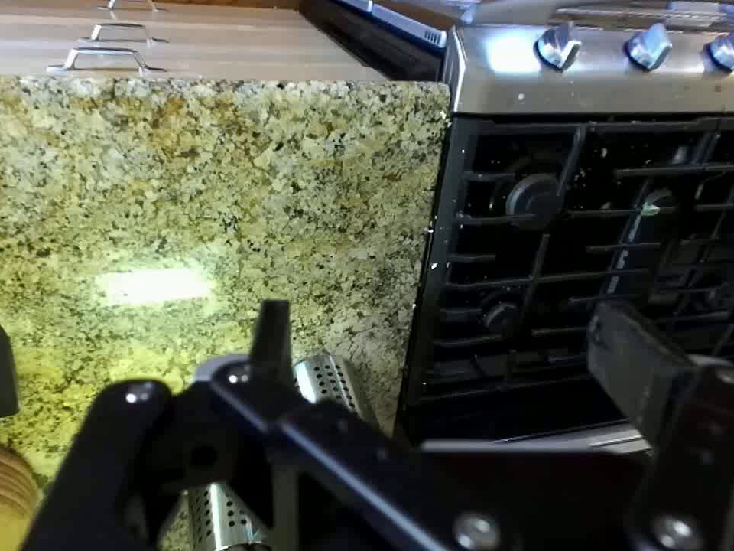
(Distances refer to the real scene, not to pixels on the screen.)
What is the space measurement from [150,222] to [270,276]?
0.164m

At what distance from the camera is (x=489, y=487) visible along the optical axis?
8.8 centimetres

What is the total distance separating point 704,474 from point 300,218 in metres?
0.626

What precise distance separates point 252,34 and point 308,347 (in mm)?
487

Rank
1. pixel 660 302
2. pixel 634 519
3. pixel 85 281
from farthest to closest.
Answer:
pixel 660 302 > pixel 85 281 > pixel 634 519

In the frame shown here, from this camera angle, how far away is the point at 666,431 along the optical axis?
97mm

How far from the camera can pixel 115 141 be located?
0.573m

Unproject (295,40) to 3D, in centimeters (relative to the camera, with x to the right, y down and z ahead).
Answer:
(-10.8, -35.1, 83.6)

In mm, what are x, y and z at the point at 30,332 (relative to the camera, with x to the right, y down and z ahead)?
(-406, 69, 657)

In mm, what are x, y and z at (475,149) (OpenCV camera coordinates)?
(132, -154, 695)

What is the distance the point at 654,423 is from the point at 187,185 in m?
0.572

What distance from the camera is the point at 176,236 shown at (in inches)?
25.58

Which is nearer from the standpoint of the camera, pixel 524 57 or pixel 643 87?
pixel 524 57

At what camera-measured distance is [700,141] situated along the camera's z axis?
78.8cm

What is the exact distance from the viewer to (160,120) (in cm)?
57.6

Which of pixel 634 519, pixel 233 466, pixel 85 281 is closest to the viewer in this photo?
pixel 634 519

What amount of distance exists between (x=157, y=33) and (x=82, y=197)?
0.320 m

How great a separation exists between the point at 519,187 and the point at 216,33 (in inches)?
19.50

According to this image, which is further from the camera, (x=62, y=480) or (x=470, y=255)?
(x=470, y=255)

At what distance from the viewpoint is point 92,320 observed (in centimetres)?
67.3

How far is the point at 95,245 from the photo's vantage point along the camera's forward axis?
0.625 metres

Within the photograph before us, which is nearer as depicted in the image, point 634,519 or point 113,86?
point 634,519

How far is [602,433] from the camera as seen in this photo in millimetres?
920
